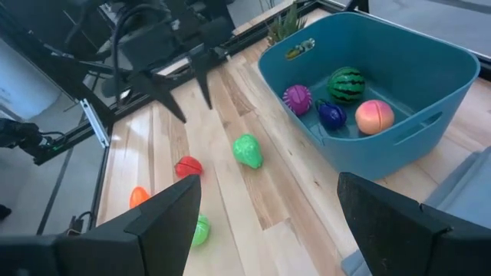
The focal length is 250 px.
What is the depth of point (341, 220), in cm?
32.3
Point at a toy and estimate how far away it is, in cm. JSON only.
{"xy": [374, 115], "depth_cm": 35.6}
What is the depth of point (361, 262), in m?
0.281
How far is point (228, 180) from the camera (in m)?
0.442
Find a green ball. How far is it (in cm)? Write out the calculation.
Pixel: (205, 223)
Endpoints: (198, 244), (205, 217)
Span in pixels = √((205 - 198)² + (244 - 217)²) = 28 px
Real span ≈ 3.9 cm
Distance from the camera = focal length × real span / span in pixels = 250 × 3.9 / 28 = 34.8 cm
